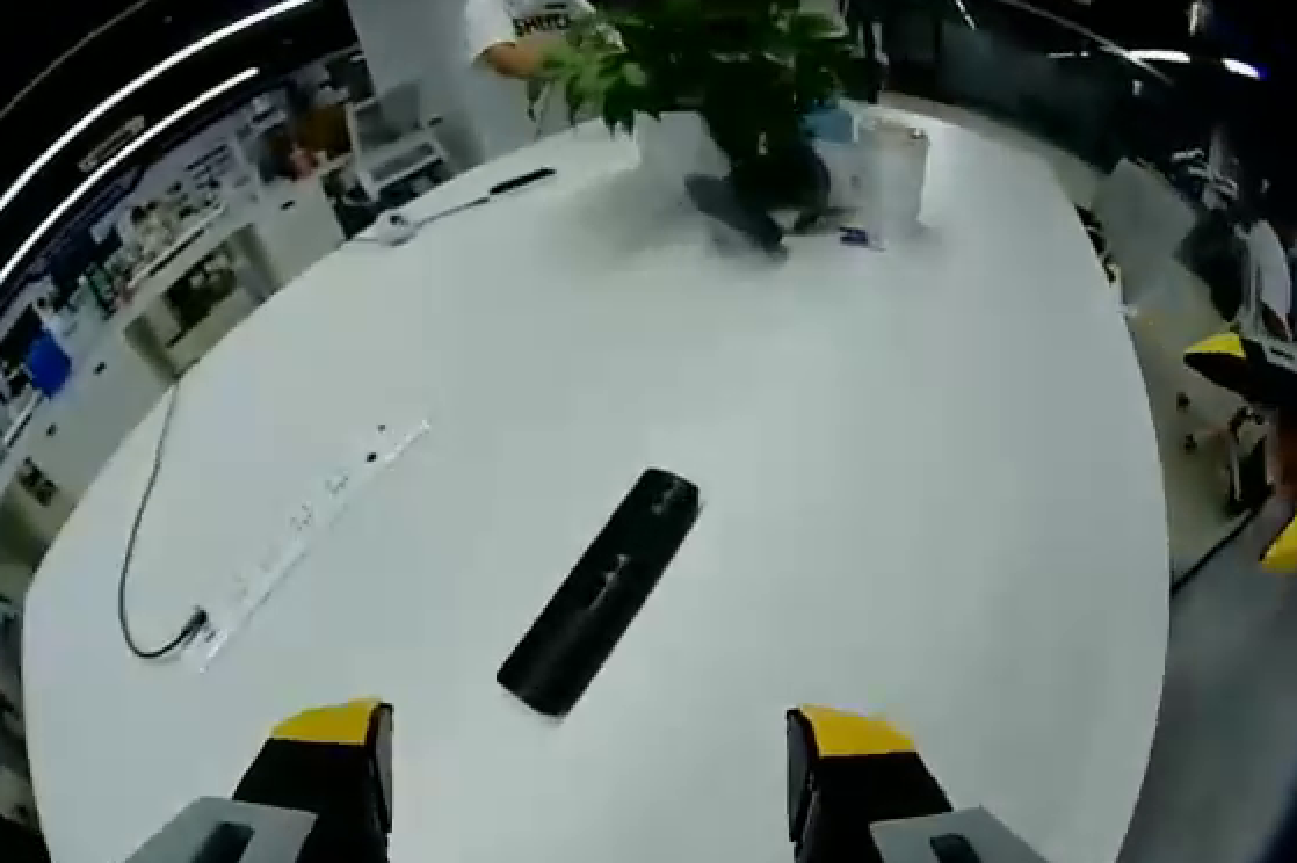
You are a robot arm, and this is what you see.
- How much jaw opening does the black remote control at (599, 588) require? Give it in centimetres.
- roughly 4.0 cm
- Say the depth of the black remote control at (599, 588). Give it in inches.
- It's 9.9 in away.
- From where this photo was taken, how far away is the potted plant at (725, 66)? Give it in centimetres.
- The camera is 36.1 cm from the potted plant at (725, 66).
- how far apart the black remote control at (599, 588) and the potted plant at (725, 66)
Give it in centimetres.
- Roughly 49.6 cm.
